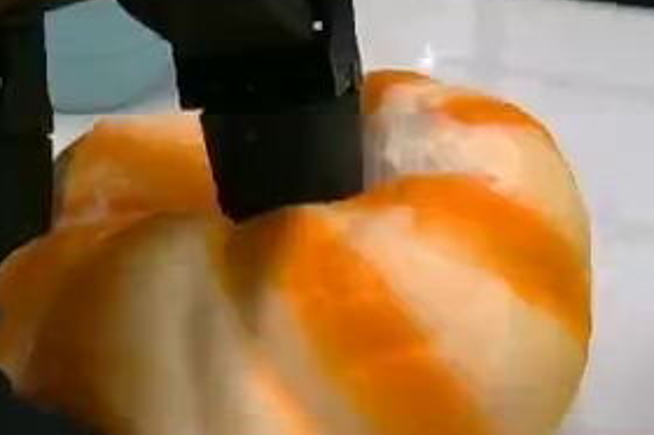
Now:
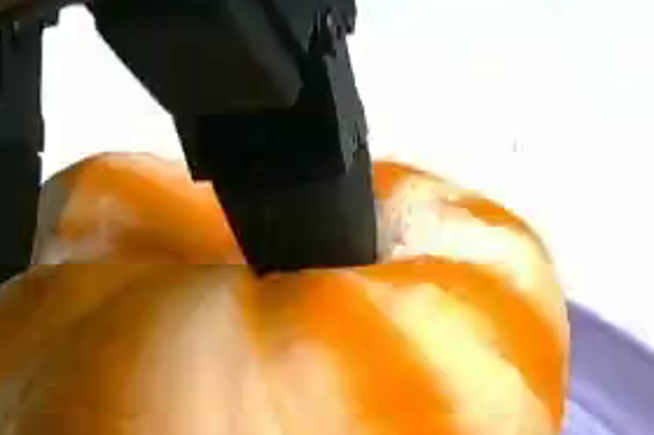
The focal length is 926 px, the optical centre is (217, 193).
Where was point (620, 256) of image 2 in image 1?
out of view
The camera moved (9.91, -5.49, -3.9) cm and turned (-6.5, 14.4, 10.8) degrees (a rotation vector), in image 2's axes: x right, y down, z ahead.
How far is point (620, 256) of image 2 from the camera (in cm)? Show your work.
Match in image 1: out of view, so can't triangulate
Depth ~ 31.9 cm
